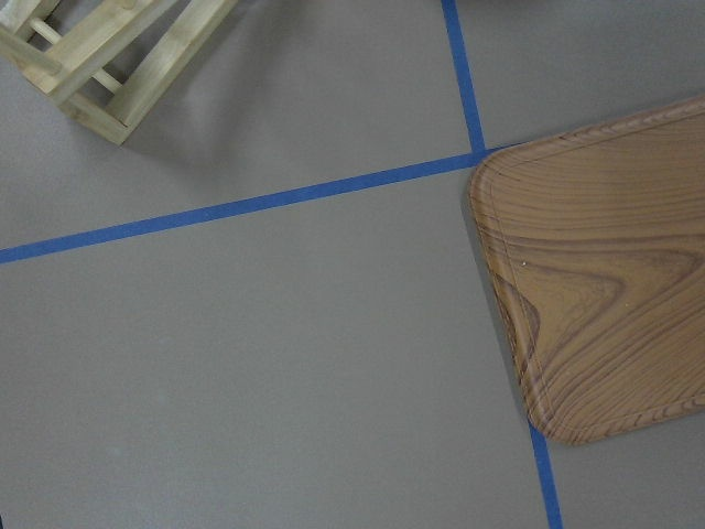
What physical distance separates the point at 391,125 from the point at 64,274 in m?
0.263

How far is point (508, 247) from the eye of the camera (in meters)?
0.361

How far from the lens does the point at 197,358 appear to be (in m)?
0.374

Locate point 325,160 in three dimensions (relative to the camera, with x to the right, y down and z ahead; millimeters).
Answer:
(-20, -78, 374)

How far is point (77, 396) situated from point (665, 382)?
42.2 cm

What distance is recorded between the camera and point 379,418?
0.373 metres

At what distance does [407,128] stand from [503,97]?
0.074 meters

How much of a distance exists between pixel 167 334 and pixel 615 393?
0.322 metres

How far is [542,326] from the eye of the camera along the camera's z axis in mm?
361

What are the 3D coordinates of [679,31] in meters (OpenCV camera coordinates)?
(0.239, -0.173, 0.372)

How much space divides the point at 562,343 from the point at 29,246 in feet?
1.280

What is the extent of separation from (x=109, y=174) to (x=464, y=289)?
0.272m

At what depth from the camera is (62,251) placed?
0.374 m

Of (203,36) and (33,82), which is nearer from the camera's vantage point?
(33,82)

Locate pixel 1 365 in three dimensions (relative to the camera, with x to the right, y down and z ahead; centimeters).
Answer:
(-25.8, 7.2, 37.4)

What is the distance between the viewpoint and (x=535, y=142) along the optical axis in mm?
363

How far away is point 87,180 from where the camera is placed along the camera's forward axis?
1.228 ft

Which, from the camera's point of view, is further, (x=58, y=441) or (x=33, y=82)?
(x=58, y=441)

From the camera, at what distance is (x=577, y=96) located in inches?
14.69

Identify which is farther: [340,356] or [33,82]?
[340,356]

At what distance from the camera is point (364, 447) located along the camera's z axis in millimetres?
373
